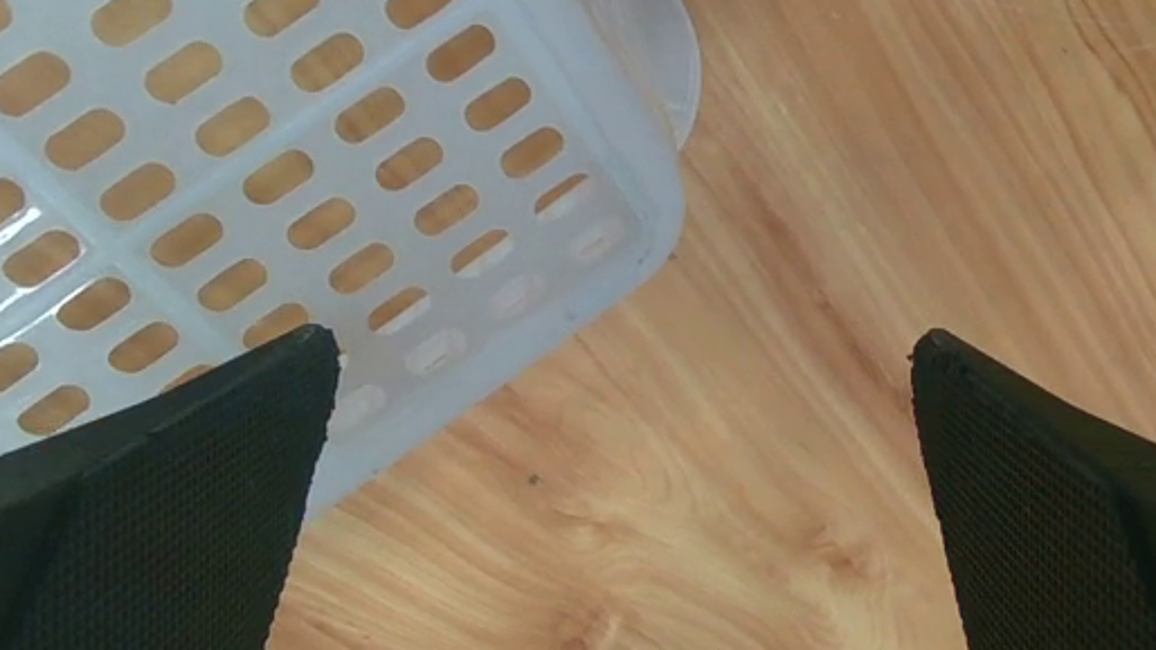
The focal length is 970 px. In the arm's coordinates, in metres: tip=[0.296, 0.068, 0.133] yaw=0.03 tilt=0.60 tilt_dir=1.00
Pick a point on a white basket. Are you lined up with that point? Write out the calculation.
White basket: at (208, 64)
Where the gripper would land if lowered straight down: (474, 136)
Offset right in the image ≈ -0.058 m
Offset up in the image ≈ 0.027 m
Image right, in the arm's axes = (cos(yaw), sin(yaw)) = (cos(0.03), sin(0.03)) = (1.000, 0.030)
Image up, in the arm's axes = (-sin(yaw), cos(yaw)) = (-0.030, 1.000)
Move = offset right × image right + offset up × image up = -0.058 × (1.000, 0.030) + 0.027 × (-0.030, 1.000) = (-0.059, 0.025) m
Goal = tip + move = (0.296, 0.068) + (-0.059, 0.025) = (0.237, 0.093) m
Length of the move = √((-0.059)² + 0.025²) = 0.064 m
Lined up (within 0.02 m)? 0.064 ≥ 0.02, so no
